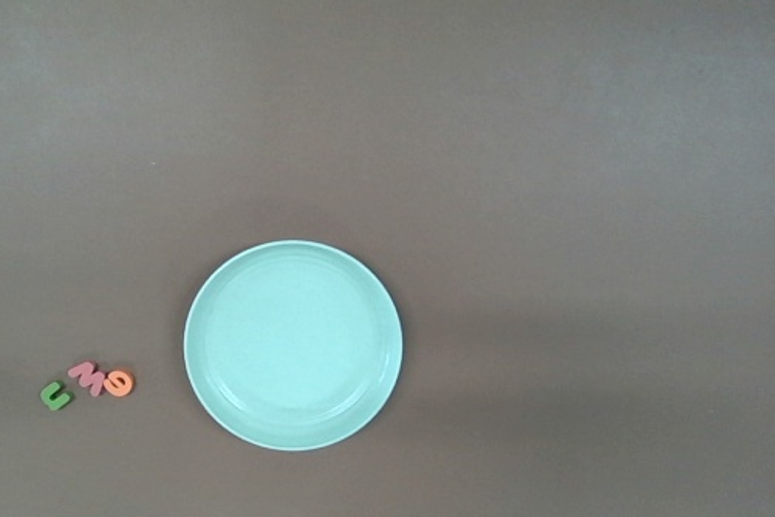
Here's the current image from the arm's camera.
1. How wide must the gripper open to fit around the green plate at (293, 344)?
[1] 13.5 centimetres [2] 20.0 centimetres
[2] 20.0 centimetres
